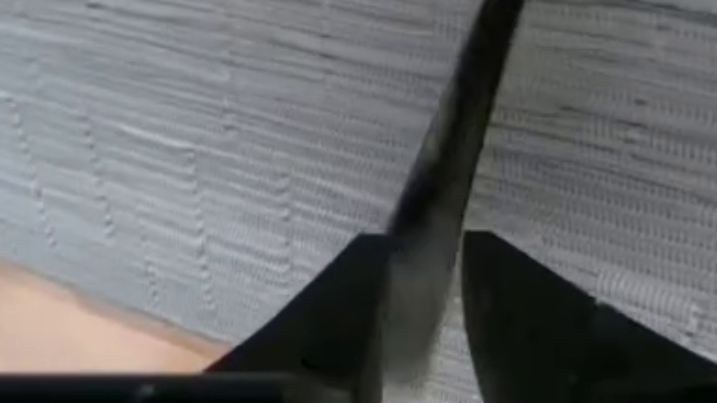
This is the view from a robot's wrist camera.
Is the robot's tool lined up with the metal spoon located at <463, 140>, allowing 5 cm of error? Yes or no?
yes

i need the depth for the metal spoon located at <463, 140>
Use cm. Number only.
10.7

